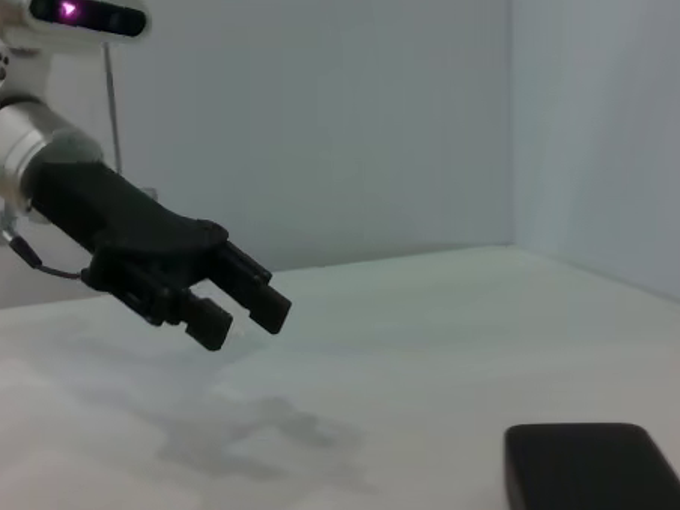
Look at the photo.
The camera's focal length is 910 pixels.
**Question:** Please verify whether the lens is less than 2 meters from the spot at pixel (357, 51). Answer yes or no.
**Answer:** yes

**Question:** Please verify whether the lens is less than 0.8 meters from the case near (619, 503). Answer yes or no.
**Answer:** yes

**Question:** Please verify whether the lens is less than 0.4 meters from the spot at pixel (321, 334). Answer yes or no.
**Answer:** no

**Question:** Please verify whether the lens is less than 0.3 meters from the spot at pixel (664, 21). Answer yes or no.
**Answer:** no

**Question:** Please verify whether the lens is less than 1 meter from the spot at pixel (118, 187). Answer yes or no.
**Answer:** yes

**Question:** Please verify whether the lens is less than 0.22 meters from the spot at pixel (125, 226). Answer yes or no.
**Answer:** no

